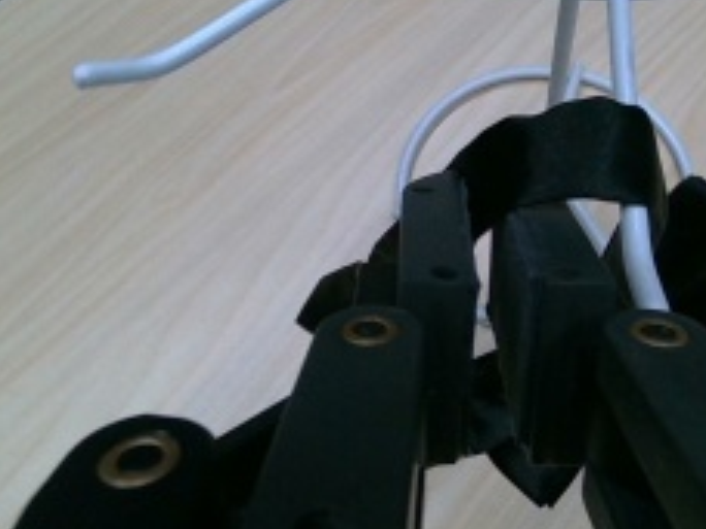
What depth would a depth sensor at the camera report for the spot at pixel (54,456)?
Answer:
0.312 m from the camera.
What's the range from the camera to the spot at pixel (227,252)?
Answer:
I'd estimate 0.330 m.
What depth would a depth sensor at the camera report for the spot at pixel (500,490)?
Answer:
0.272 m, roughly.
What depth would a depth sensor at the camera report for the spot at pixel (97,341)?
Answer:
Roughly 0.327 m from the viewpoint.
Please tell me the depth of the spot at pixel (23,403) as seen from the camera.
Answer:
The camera is 0.323 m from the spot at pixel (23,403).
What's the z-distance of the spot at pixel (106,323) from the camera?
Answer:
The depth is 0.329 m.
